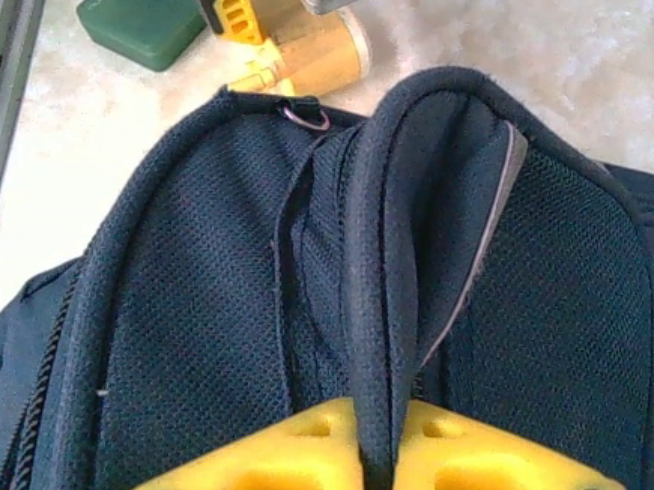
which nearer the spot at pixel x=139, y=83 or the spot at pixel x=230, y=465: the spot at pixel x=230, y=465
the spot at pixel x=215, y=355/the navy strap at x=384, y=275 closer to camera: the navy strap at x=384, y=275
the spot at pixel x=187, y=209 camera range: 5 inches
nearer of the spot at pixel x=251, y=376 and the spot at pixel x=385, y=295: the spot at pixel x=385, y=295
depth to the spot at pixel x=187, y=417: 4 inches
